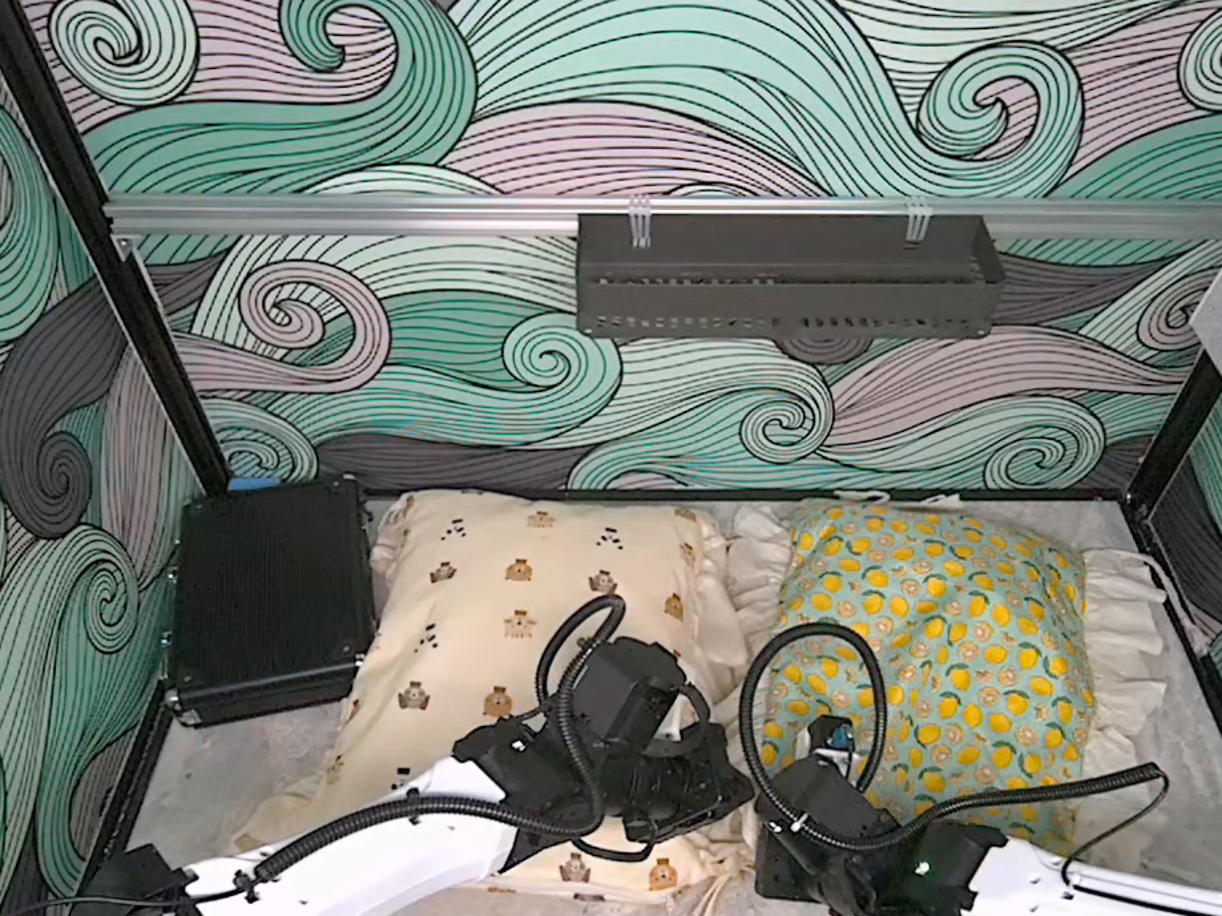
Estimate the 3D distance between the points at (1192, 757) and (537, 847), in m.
0.750
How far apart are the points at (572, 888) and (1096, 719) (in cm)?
55.1
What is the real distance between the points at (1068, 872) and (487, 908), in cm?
53.5
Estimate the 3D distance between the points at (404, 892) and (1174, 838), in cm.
76.7
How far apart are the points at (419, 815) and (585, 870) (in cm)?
36.4
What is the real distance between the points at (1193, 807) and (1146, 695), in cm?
11.7
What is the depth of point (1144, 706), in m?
1.001
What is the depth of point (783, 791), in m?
0.644
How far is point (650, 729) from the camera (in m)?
0.650
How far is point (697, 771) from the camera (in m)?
0.715
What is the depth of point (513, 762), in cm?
60.0
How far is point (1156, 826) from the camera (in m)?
0.900
